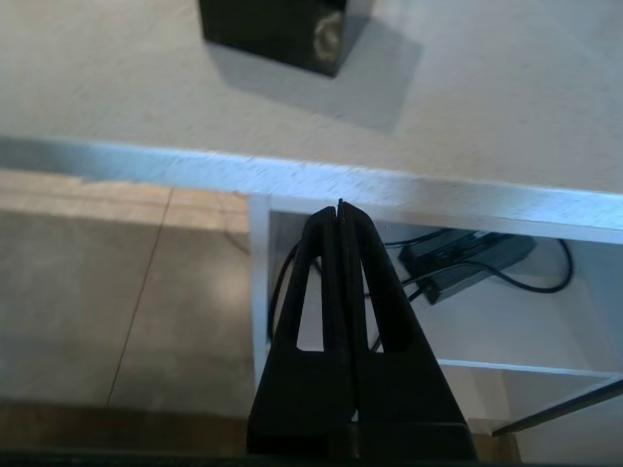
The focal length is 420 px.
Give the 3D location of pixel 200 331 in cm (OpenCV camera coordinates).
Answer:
(-30.6, 26.8, 114.2)

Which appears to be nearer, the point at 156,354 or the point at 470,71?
the point at 470,71

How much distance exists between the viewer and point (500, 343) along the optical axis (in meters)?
0.635

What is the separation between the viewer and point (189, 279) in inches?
48.02

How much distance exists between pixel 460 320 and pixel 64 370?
0.986 metres

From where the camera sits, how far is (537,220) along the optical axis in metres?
0.328

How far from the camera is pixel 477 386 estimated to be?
1.056 m

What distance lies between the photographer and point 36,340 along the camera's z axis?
3.578 ft

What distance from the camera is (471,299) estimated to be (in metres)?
0.654

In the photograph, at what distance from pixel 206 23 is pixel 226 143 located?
0.134 metres

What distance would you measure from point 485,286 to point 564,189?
39.4cm

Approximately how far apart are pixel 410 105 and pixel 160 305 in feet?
3.360

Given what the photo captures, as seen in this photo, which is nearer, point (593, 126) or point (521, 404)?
point (593, 126)

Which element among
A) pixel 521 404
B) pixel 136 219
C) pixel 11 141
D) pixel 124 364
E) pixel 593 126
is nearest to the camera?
pixel 11 141

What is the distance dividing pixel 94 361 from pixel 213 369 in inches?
12.35

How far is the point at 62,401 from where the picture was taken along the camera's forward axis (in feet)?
3.349

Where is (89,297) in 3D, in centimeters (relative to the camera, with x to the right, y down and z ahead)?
(-63.2, 18.1, 116.9)

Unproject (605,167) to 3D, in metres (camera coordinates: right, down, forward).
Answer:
(0.223, -0.050, 0.318)

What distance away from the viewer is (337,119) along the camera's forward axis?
1.054 feet

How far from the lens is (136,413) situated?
102.3 cm

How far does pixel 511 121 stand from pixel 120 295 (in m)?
1.132

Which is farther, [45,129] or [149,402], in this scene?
[149,402]

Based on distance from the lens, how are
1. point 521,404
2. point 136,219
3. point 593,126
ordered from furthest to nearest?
point 136,219 → point 521,404 → point 593,126
